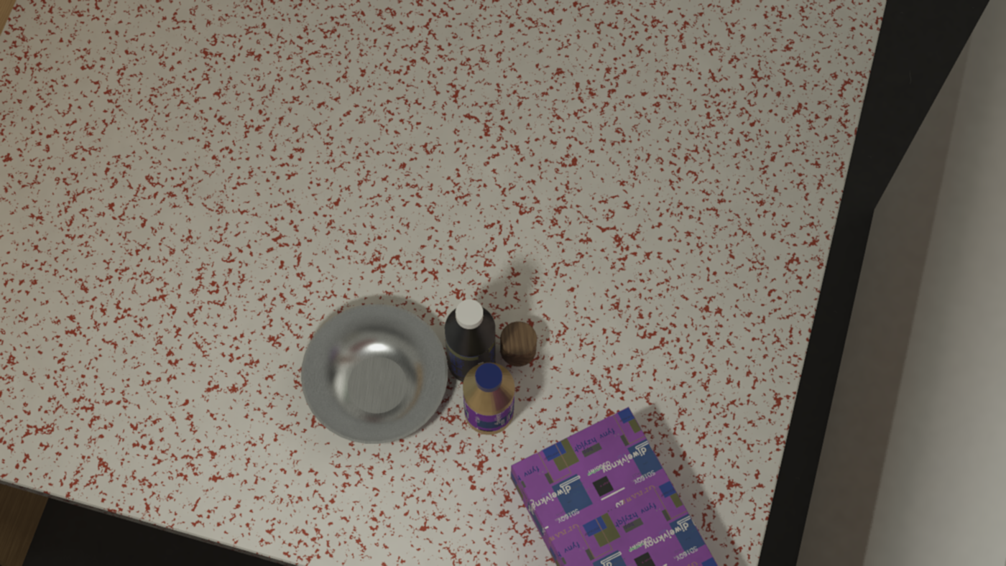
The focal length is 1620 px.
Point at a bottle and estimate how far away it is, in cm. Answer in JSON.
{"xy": [488, 398], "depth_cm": 180.3}
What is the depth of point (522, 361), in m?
1.918
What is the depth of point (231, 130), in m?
2.045
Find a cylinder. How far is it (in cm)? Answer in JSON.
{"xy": [518, 343], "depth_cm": 190.1}
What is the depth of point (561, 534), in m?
1.802
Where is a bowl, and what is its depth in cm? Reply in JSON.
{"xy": [374, 373], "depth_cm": 192.7}
